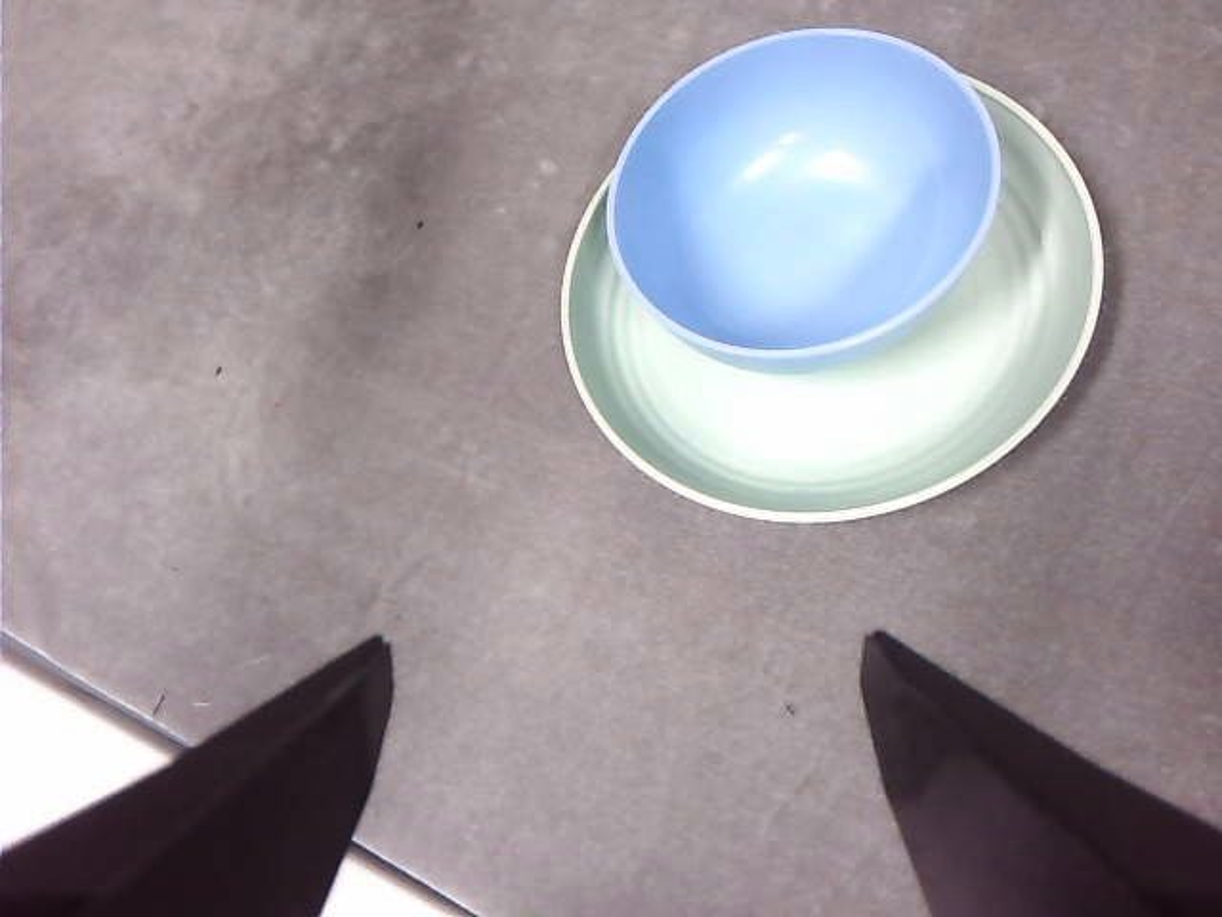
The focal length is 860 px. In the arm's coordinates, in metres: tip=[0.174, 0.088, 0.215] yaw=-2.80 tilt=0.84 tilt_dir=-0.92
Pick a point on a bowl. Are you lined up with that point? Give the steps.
Bowl: pixel (802, 190)
Going straight down, the gripper lands at: (807, 767)
Offset right in the picture ≈ 0.017 m
Offset up in the picture ≈ 0.235 m
Picture right, in the arm's axes = (cos(yaw), sin(yaw)) = (cos(-2.80), sin(-2.80)) = (-0.942, -0.335)
Picture up, in the arm's axes = (-sin(yaw), cos(yaw)) = (0.335, -0.942)
Move = offset right × picture right + offset up × picture up = 0.017 × (-0.942, -0.335) + 0.235 × (0.335, -0.942) = (0.063, -0.227) m
Goal = tip + move = (0.174, 0.088) + (0.063, -0.227) = (0.237, -0.139) m
Distance to move = √(0.063² + (-0.227)²) = 0.236 m
Lined up (within 0.02 m)? 0.236 ≥ 0.02, so no
